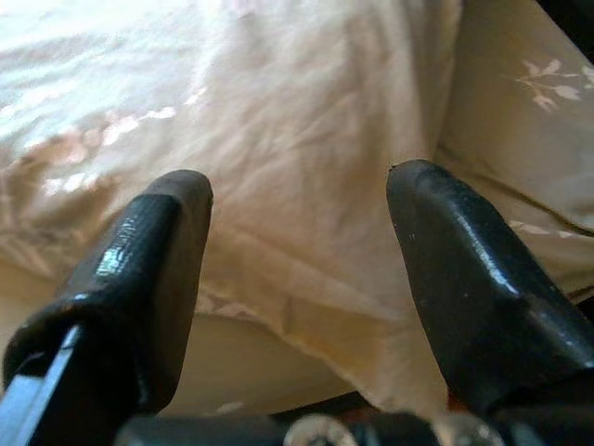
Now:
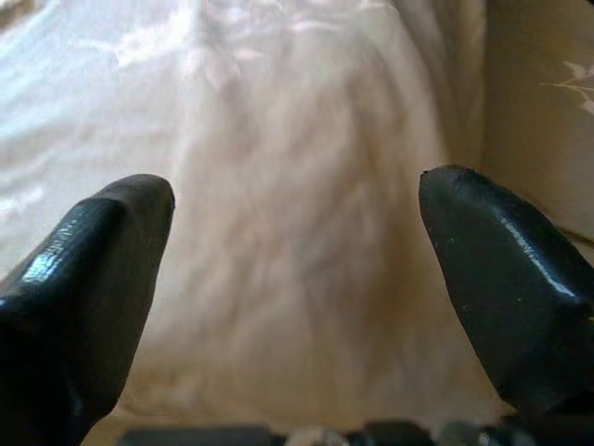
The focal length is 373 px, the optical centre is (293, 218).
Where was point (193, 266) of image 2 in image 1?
[213, 142]
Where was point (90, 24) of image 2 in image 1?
out of view
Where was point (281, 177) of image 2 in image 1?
[288, 84]
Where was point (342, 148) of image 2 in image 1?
[338, 68]
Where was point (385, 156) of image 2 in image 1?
[371, 77]
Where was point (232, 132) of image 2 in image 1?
[249, 50]
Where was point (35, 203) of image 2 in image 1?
[71, 93]
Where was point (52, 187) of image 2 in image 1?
[86, 81]
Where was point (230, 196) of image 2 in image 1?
[246, 95]
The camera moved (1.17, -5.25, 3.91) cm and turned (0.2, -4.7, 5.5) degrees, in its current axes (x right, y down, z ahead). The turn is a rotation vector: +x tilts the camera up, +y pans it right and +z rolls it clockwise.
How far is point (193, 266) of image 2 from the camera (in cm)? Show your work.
Same point in image 1: (213, 142)
Lens distortion: small
Without the rotation = (213, 142) rotated by (-0.2, 4.7, -5.5) degrees = (238, 151)
Parallax in y = 151 - 266 = -115 px
Pixels from centre = 151 - 218 = -67 px
Depth = (focal length * move down - pixels from centre * move ahead) / parallax = (373 * (-5.25) - (-67) * 3.91) / (-115) = (-1958.25 - (-261.97)) / (-115) = -1696.28 / (-115) = 14.8 cm
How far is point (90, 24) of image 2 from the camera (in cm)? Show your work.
Same point in image 1: out of view, so can't triangulate
Depth by eye: about 26.9 cm
